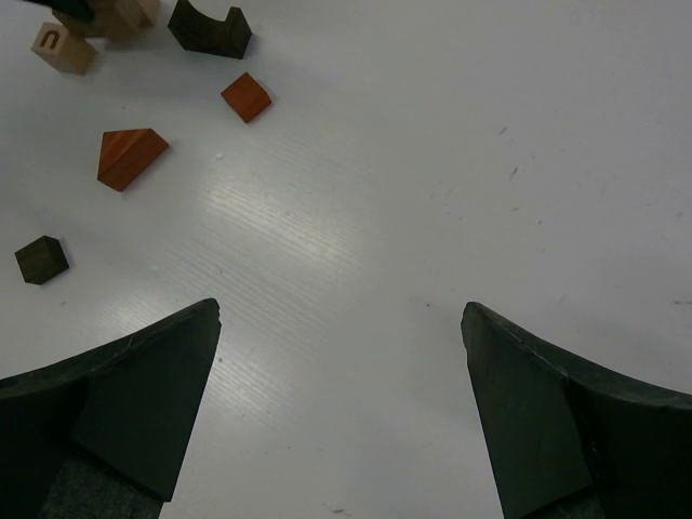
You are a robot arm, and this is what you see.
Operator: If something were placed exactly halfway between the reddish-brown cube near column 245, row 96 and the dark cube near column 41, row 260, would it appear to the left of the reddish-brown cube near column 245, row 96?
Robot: yes
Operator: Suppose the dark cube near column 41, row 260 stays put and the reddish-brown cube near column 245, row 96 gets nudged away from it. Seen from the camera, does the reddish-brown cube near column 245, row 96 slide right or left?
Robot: right
